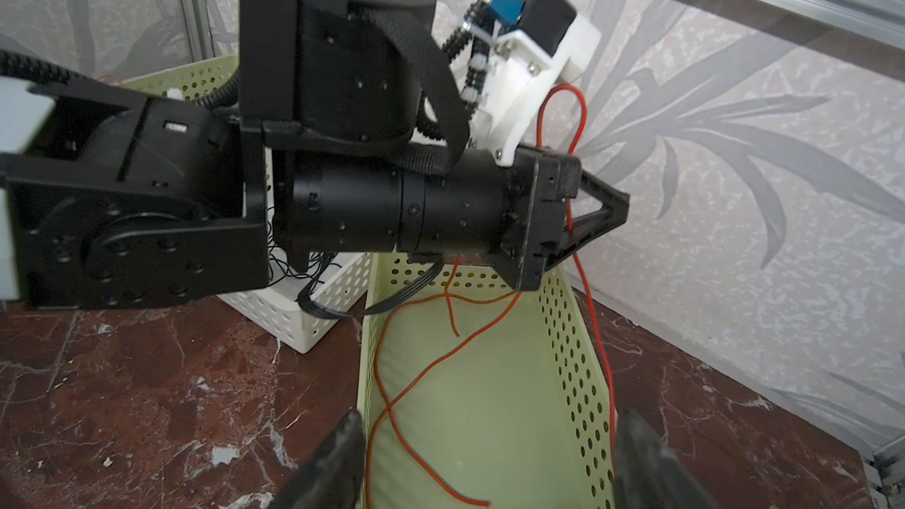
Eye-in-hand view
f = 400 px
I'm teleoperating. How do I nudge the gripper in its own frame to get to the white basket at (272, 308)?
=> The TCP reaches the white basket at (272, 308) after a tool-frame translation of 19.0 centimeters left, 16.0 centimeters down and 22.4 centimeters forward.
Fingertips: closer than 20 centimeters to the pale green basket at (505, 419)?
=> No
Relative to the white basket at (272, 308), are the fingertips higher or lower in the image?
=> The fingertips are lower in the image.
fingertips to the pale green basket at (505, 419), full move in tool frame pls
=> Using the gripper's own axes, the move from the fingertips to the pale green basket at (505, 419) is 2.4 centimeters right, 27.0 centimeters down and 19.8 centimeters forward.
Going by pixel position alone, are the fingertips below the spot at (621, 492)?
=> No.
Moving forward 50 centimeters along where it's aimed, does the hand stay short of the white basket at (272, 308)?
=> No
